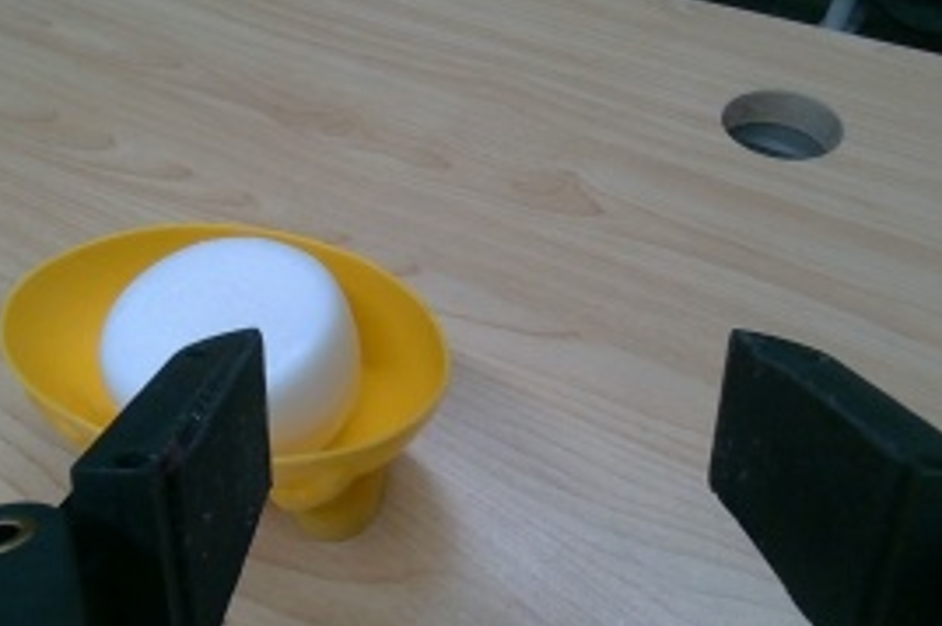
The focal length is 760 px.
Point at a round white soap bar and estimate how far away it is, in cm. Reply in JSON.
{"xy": [243, 281], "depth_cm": 19.9}
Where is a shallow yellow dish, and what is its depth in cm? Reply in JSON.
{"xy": [330, 480], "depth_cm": 18.2}
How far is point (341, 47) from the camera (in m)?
0.387
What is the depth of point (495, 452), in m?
0.237
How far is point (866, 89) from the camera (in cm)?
34.2
